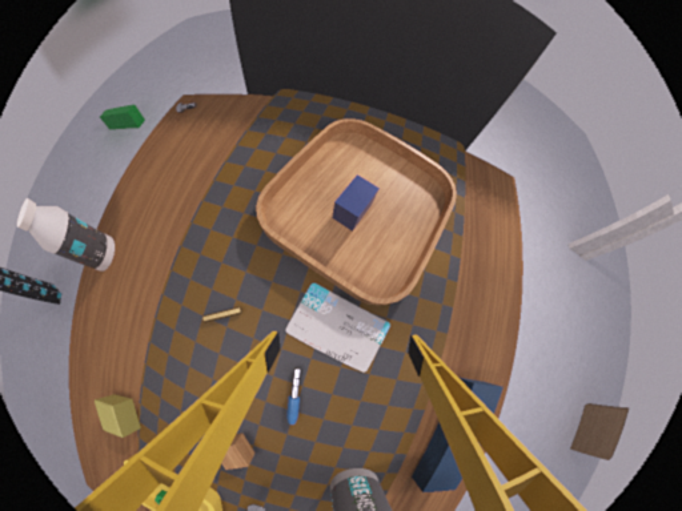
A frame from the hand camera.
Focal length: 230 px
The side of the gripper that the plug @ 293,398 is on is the left.
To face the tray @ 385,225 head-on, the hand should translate 42 mm right and 60 mm up.
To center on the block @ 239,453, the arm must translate left.
